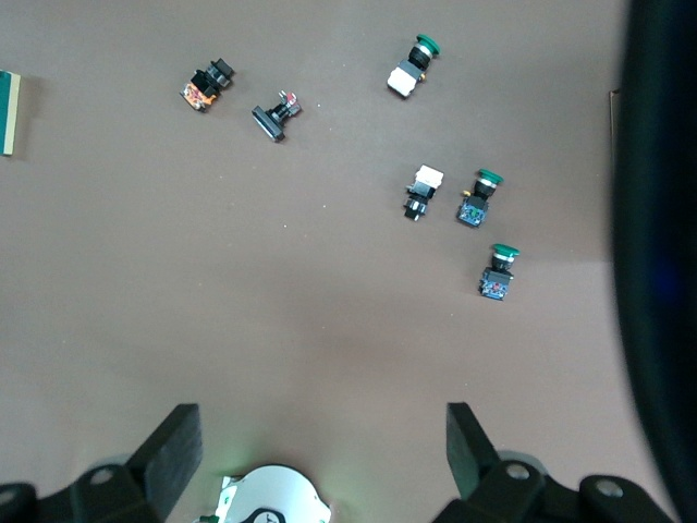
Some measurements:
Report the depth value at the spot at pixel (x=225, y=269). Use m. It's roughly 0.666 m from the lens.
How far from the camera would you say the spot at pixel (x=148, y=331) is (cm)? 69.2 cm, roughly.
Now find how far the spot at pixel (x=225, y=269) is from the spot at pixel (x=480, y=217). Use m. They're about 0.396 m apart.
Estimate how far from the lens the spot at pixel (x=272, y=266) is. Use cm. I'd say 66.0 cm.
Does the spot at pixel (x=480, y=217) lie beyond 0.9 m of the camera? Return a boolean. false
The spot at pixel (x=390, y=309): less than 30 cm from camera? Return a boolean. false
